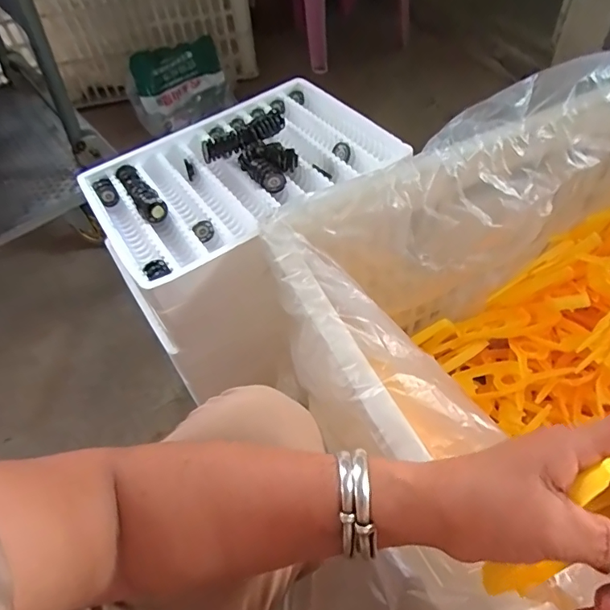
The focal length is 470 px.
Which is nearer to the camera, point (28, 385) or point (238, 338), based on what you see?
point (238, 338)

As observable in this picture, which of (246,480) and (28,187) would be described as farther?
(28,187)

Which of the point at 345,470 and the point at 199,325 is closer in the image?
the point at 345,470

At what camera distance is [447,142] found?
20.48 inches

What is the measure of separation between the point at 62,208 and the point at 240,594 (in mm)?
859

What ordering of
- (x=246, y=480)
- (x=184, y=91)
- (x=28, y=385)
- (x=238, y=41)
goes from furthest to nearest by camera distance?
(x=238, y=41)
(x=184, y=91)
(x=28, y=385)
(x=246, y=480)

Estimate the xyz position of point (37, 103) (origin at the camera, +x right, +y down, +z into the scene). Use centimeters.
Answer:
(-65.5, -49.4, 115.3)

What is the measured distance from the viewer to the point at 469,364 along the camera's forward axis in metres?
0.744

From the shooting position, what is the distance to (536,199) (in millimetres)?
531

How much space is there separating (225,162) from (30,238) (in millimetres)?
720

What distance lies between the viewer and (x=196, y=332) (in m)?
0.542

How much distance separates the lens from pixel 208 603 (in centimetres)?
30.6

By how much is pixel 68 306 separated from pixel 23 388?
21.4cm

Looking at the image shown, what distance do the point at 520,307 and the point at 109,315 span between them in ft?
2.565

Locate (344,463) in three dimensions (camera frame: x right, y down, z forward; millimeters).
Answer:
(22, 90, 266)

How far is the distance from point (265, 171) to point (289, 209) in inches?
3.49

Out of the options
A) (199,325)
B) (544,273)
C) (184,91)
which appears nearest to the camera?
(199,325)

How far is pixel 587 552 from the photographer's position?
20.5 cm

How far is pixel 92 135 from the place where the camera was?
0.924 m

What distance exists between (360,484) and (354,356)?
0.458 ft

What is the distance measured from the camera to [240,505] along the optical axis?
25.4cm

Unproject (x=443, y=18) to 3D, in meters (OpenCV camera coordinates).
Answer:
(0.395, -0.818, 1.347)

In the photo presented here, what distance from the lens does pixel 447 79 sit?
1419 mm
